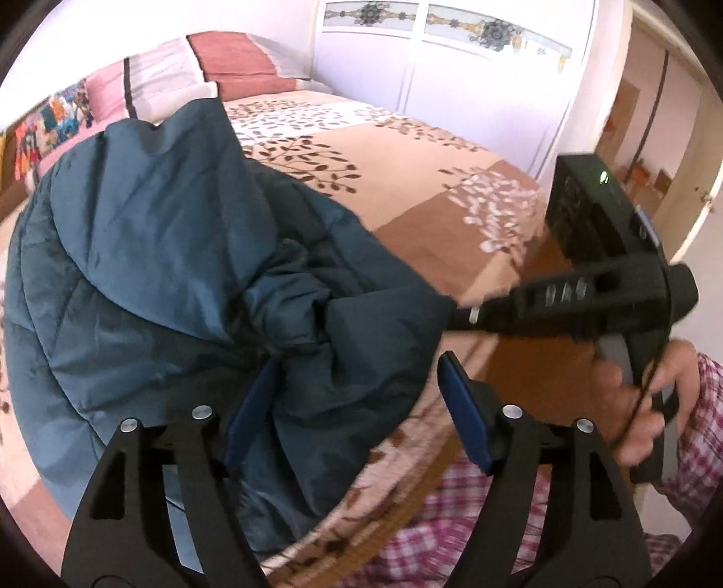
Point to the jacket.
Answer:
(181,272)

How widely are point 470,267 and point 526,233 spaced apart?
0.22 meters

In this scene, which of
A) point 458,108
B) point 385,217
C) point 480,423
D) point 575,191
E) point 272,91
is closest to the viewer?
point 480,423

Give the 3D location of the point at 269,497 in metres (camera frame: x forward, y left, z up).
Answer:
(0.110, 0.046, -0.111)

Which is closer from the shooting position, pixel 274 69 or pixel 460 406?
pixel 460 406

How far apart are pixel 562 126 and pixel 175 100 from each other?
1636 millimetres

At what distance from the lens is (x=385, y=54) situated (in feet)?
3.94

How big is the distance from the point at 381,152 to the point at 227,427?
1.828 feet

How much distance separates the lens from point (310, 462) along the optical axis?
0.11 meters

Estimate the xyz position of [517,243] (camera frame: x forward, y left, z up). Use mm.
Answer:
(397, -265, 75)

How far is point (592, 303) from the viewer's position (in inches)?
3.67

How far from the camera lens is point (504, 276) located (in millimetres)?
339

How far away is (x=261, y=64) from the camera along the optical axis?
0.91 metres

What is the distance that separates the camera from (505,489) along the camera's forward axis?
0.144 ft

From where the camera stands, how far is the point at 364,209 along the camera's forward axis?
1.163ft

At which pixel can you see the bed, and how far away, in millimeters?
(407, 181), 438 millimeters

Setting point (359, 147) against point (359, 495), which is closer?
point (359, 495)

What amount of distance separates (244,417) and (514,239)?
1.505 feet

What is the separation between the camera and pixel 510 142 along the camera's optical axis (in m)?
1.10
